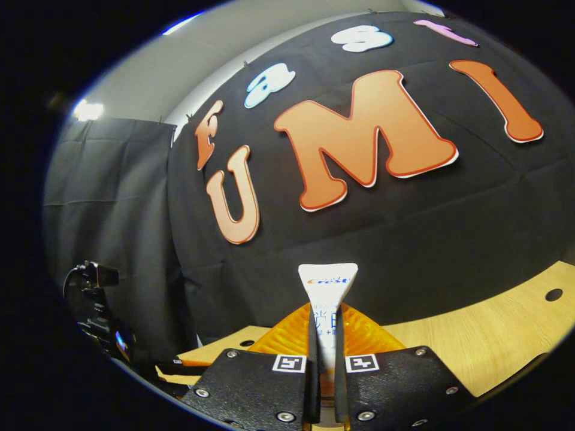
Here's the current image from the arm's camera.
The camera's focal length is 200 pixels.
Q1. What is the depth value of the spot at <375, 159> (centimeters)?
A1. Around 32.5 cm.

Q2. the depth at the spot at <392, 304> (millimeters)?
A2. Close to 326 mm.

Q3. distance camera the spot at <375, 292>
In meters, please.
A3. It's roughly 0.348 m from the lens.

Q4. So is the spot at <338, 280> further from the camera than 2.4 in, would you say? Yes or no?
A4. yes

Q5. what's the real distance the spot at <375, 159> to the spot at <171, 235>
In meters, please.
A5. It's about 0.870 m.

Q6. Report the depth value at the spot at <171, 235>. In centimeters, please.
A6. That's 77.0 cm.

